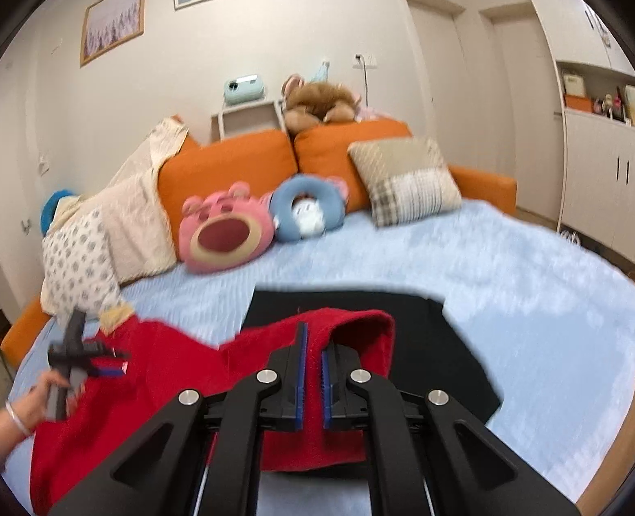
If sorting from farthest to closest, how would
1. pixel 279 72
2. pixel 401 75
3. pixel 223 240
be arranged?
pixel 401 75 > pixel 279 72 > pixel 223 240

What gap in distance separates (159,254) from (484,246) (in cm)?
111.7

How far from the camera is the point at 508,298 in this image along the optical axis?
1.336 feet

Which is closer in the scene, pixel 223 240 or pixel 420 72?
pixel 223 240

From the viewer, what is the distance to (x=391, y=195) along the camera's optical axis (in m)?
0.857

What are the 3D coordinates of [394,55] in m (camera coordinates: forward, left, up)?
(1.141, -0.493, 1.285)

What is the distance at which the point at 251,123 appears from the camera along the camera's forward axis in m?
1.016

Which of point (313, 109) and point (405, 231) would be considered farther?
point (313, 109)

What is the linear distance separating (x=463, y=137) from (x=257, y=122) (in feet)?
5.067

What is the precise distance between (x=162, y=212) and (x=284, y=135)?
0.601m

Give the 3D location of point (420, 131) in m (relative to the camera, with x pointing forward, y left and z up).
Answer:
(1.400, -0.683, 0.838)

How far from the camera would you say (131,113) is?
854 millimetres

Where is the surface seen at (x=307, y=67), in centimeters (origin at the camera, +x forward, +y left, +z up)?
(105.8, 5.1, 102.3)

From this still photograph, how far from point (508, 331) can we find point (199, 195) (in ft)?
3.300

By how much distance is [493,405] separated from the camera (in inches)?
6.22

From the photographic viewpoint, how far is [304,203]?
94.2 cm

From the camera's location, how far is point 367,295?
0.311 metres

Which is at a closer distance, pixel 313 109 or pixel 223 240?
pixel 223 240

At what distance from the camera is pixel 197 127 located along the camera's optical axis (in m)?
1.018

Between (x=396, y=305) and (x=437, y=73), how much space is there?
6.139 feet

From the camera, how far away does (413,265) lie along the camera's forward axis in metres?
0.605

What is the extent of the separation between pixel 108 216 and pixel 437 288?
1.146m

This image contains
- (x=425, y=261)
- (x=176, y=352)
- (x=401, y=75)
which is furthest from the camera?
(x=401, y=75)
